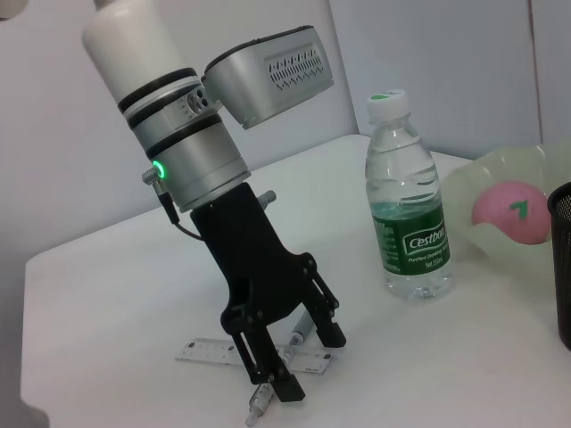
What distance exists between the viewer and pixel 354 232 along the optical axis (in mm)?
627

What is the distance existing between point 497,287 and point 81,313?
442mm

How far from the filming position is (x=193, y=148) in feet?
1.12

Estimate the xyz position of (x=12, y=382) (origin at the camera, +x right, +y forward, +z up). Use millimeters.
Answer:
(-450, 881, -272)

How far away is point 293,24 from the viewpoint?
909 mm

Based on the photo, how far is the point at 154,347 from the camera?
511 mm

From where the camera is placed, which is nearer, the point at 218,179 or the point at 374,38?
the point at 218,179

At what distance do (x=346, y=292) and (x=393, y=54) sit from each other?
1.464ft

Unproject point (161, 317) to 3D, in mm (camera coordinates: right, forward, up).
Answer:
(-133, 558, -106)

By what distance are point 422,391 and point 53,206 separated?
26.30 inches

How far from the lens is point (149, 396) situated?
445mm

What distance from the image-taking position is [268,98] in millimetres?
328

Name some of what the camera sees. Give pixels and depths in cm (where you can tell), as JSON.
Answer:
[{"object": "water bottle", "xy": [408, 209]}, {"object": "pen", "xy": [265, 398], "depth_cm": 39.6}, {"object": "pink peach", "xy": [508, 213], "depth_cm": 47.9}]

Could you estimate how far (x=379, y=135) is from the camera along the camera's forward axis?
0.43m

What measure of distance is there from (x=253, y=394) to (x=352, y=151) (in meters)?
0.58

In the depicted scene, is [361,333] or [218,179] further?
[361,333]

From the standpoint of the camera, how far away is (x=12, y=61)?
2.503ft

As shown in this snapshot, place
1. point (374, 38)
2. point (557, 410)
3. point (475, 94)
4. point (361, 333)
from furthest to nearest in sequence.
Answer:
1. point (374, 38)
2. point (475, 94)
3. point (361, 333)
4. point (557, 410)
